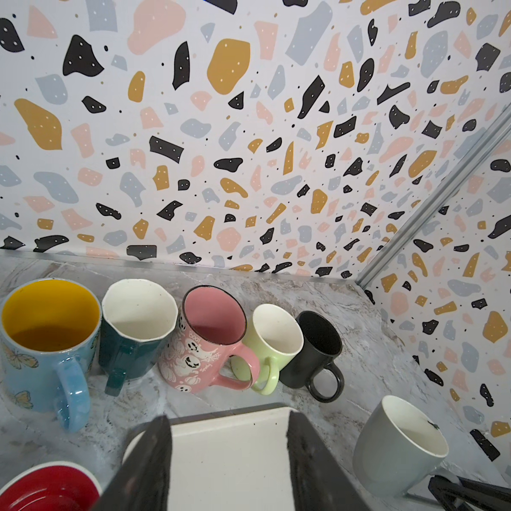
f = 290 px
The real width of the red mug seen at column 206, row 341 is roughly 105 mm.
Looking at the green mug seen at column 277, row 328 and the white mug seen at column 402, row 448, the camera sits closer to the white mug.
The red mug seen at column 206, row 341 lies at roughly 325 mm from the camera.
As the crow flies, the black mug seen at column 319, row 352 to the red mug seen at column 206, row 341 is 191 mm.
